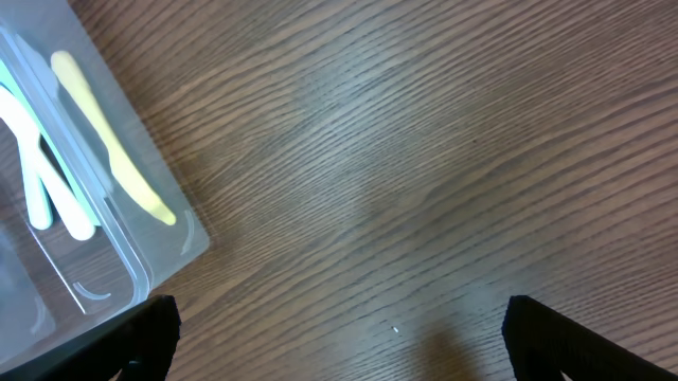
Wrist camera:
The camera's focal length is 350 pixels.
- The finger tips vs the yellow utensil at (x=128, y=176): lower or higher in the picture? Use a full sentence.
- In the picture, the finger tips appear lower than the yellow utensil at (x=128, y=176).
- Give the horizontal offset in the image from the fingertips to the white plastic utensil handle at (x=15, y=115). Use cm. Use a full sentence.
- The lateral shift required before the jaws line up with the white plastic utensil handle at (x=15, y=115) is 28.6 cm left.
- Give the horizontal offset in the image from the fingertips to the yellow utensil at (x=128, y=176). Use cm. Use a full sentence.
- The lateral shift required before the jaws line up with the yellow utensil is 17.6 cm left.
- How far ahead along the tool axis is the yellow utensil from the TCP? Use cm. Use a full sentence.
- Only counting the approach direction, the yellow utensil is forward of the fingertip plane by 19.3 cm.
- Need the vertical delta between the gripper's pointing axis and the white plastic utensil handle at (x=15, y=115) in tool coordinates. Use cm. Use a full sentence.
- Measured in the wrist cam image, the white plastic utensil handle at (x=15, y=115)'s vertical distance from the end effector's aim line is 0.5 cm up.
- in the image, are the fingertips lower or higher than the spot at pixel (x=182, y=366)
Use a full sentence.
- In the image, the fingertips appear higher than the spot at pixel (x=182, y=366).
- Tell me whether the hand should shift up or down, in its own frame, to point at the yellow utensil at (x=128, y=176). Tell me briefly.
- It's down in the gripper's frame.
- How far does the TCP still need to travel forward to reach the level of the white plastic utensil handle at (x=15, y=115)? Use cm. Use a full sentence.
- For the fingertips to be even with the white plastic utensil handle at (x=15, y=115), the arm must advance 22.9 cm.
